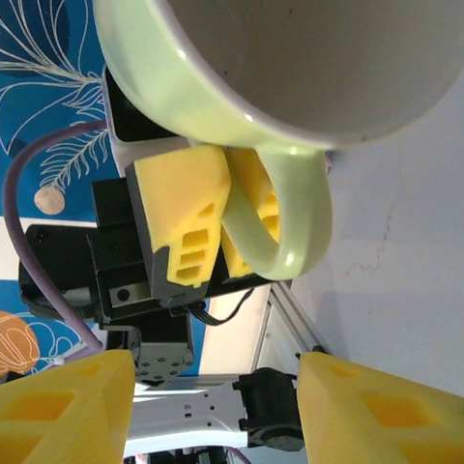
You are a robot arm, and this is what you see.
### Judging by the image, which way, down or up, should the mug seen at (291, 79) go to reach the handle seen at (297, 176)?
down

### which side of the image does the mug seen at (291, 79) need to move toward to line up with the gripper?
left

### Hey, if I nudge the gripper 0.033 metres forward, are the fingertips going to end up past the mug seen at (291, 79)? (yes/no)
No.

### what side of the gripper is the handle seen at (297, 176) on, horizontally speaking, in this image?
right

